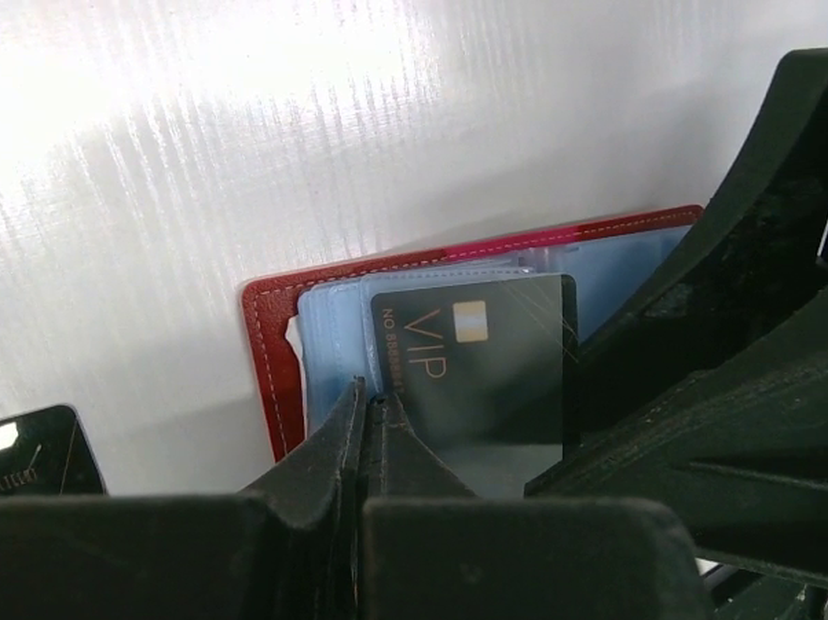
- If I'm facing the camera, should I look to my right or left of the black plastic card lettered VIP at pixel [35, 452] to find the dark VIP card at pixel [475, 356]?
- Left.
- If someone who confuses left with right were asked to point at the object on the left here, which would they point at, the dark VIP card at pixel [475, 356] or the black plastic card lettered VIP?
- The dark VIP card.
